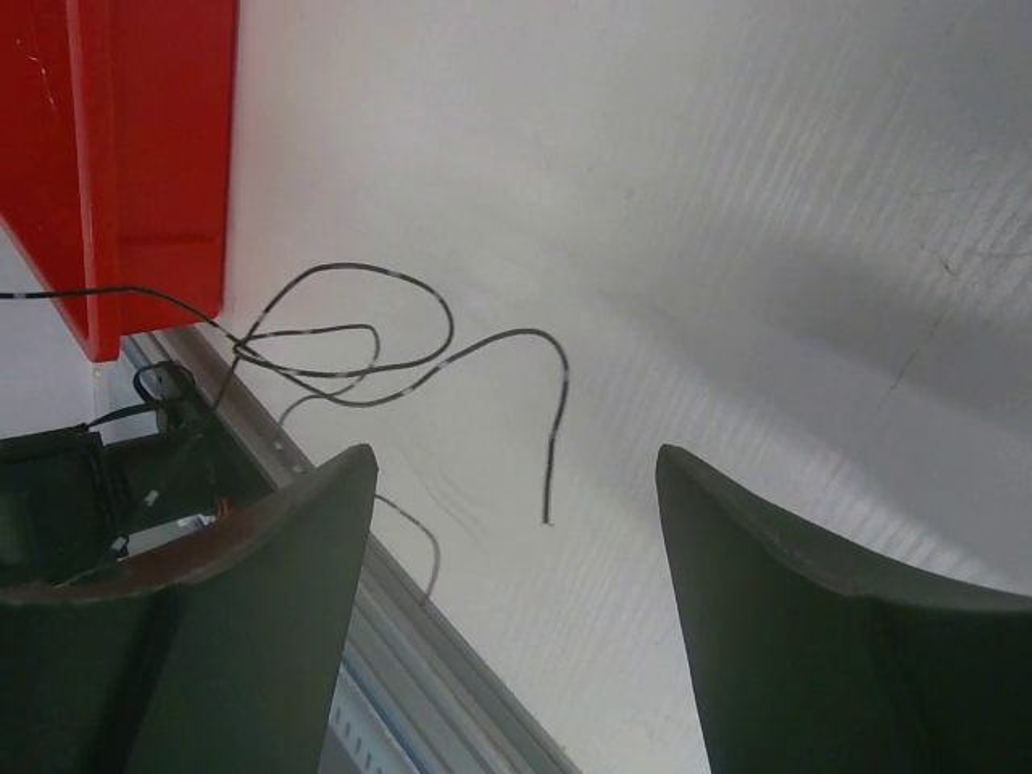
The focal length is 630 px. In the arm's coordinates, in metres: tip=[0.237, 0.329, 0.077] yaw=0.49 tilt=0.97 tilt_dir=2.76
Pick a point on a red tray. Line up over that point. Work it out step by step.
Red tray: pixel (116, 87)
Going straight down, the gripper lands at: (660, 421)
Offset right in the picture ≈ -0.260 m
Offset up in the picture ≈ 0.133 m
Picture right, in the arm's axes = (cos(yaw), sin(yaw)) = (cos(0.49), sin(0.49)) = (0.882, 0.471)
Picture up, in the arm's axes = (-sin(yaw), cos(yaw)) = (-0.471, 0.882)
Move = offset right * picture right + offset up * picture up = -0.260 * (0.882, 0.471) + 0.133 * (-0.471, 0.882) = (-0.292, -0.005) m
New position = tip + move = (0.237, 0.329) + (-0.292, -0.005) = (-0.055, 0.324) m
Distance to move = sqrt((-0.292)^2 + (-0.005)^2) = 0.292 m
Lined up to begin with (within 0.02 m)? 0.292 >= 0.02, so no
